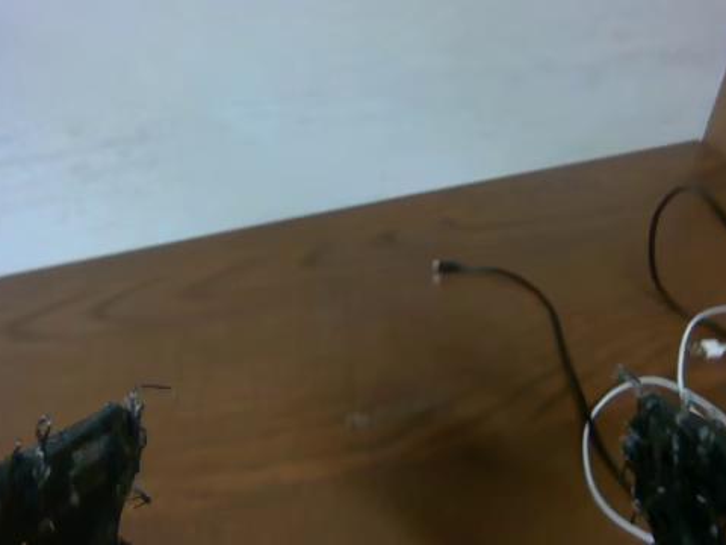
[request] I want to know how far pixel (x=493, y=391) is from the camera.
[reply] 41.4 centimeters
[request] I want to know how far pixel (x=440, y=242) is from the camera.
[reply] 57.0 centimeters
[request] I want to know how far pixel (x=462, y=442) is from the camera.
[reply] 38.4 centimeters
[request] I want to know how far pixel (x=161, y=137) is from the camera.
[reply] 54.5 centimeters
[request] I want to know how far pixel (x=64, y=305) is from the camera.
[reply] 56.6 centimeters
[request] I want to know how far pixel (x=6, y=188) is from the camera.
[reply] 55.2 centimeters
